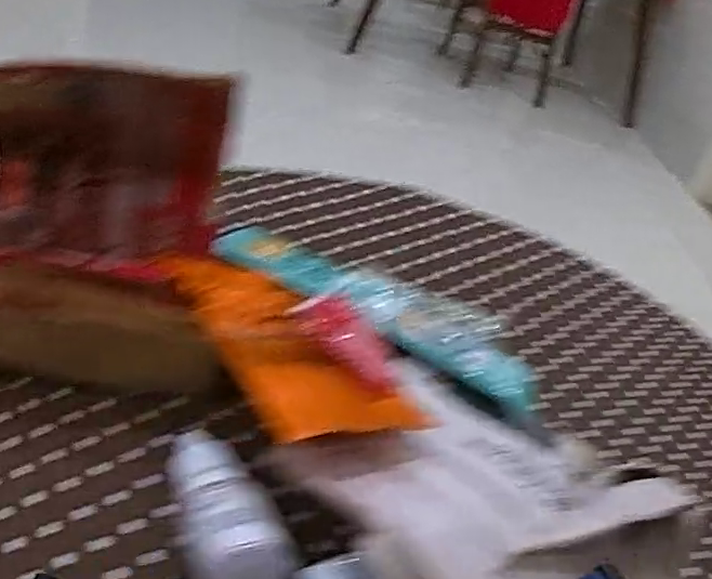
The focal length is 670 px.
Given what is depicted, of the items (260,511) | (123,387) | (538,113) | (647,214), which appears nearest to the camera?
(260,511)

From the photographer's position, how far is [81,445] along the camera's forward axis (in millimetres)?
194

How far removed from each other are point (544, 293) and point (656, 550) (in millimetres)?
157

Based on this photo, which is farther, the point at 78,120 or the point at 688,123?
the point at 688,123

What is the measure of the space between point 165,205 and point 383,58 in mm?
2743

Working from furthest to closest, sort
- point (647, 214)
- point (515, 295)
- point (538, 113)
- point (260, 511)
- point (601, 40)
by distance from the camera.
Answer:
point (601, 40), point (538, 113), point (647, 214), point (515, 295), point (260, 511)

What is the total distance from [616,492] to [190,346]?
14.7 centimetres

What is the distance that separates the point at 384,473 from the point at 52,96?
0.168m

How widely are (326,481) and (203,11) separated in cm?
305.2

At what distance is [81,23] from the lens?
2.455 metres

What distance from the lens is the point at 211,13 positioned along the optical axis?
110.95 inches

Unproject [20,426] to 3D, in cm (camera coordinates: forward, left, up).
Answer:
(19.3, 10.9, -4.2)

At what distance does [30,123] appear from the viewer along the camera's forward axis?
214 mm

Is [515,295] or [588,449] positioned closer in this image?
[588,449]

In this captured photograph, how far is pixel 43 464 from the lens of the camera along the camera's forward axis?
185 millimetres

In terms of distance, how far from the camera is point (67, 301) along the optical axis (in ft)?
0.619

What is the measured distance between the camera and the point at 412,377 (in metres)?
0.233

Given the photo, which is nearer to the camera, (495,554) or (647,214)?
(495,554)

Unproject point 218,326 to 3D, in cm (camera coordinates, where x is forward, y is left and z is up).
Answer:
(19.9, 4.2, -1.1)

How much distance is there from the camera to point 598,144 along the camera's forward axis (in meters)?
2.735

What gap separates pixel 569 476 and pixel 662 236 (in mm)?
2257

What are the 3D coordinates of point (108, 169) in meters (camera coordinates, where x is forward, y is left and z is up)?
(0.233, 0.090, 0.047)

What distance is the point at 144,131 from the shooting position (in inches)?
8.87
